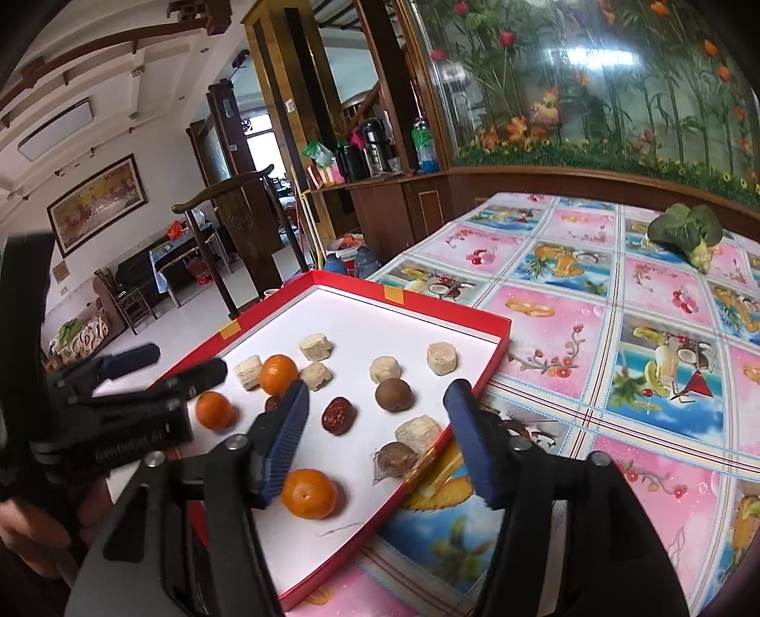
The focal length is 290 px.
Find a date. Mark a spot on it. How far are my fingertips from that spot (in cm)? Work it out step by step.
Where the fingertips would meet: at (378, 393), depth ≈ 12.9 cm
Date: at (338, 415), depth ≈ 18.5 cm
Ahead = object depth - fingertip depth = 18.5 - 12.9 = 5.6 cm
Right of the fingertips ≈ -2.6 cm
Down from the fingertips ≈ 3.1 cm
Total distance = √(ahead² + right² + down²) = √(5.6² + (-2.6)² + 3.1²) = 6.9 cm
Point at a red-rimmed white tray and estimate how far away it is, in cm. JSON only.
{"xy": [418, 304], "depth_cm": 26.7}
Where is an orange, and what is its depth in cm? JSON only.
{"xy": [308, 493], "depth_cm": 13.1}
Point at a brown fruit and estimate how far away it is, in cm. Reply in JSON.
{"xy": [396, 458], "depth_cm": 14.1}
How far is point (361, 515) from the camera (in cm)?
13.6
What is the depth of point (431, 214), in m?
1.43
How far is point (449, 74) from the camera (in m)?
1.02
